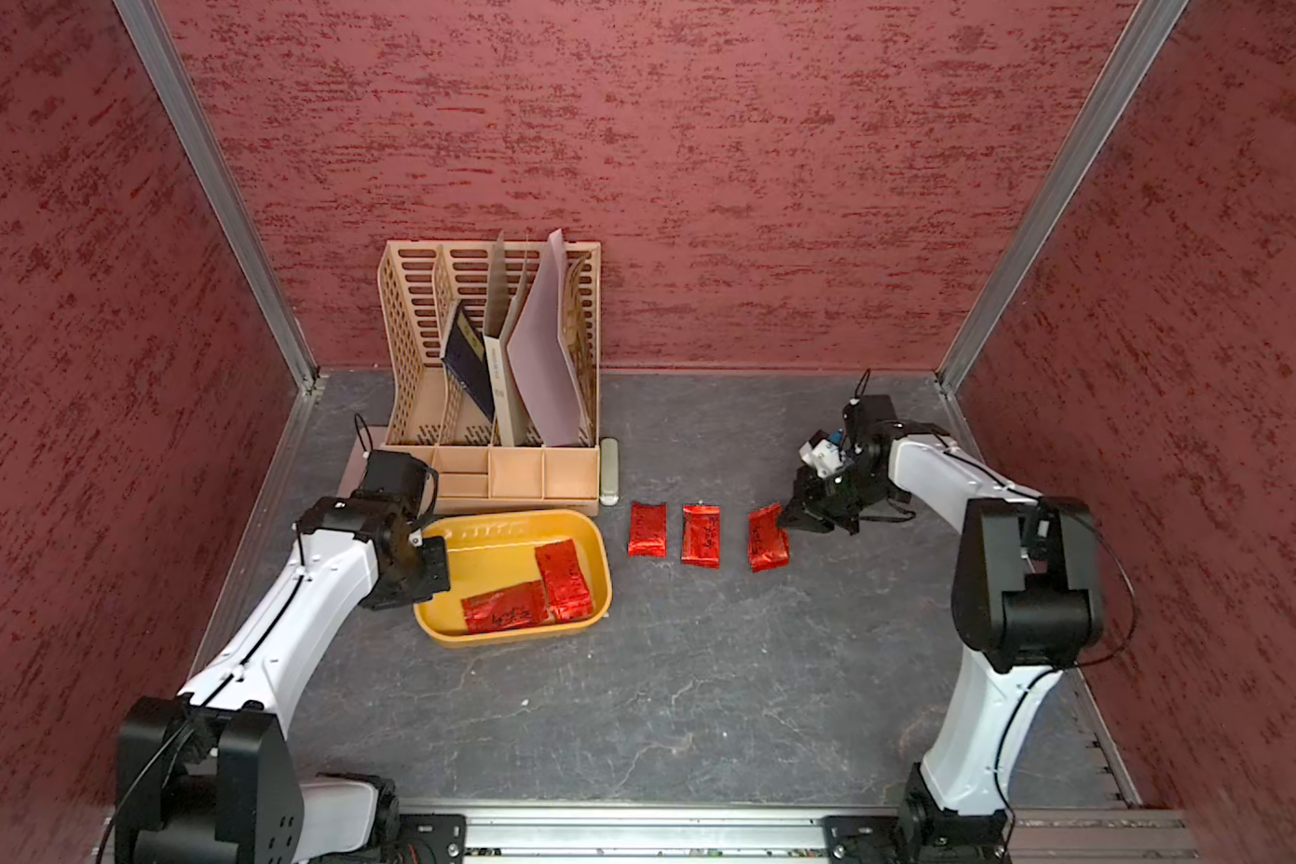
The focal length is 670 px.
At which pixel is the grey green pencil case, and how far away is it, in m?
(608, 489), 1.036 m
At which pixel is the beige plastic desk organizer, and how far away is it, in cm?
(495, 346), 85.5 cm
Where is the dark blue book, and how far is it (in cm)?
(465, 352), 101.5 cm
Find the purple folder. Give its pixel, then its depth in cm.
(541, 351), 96.5 cm
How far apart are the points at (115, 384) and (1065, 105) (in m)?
1.245
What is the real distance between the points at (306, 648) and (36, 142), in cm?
59.6
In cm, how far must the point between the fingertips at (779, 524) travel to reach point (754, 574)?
8.2
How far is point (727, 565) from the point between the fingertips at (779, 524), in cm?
9.7
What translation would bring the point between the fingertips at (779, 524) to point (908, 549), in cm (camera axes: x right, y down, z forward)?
20.3, 4.2, 3.1
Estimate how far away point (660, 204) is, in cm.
100.1
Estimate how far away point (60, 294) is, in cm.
70.4
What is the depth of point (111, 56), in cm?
77.4
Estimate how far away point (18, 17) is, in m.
0.648
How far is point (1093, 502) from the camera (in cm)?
91.9
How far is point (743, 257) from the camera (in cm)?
108.1
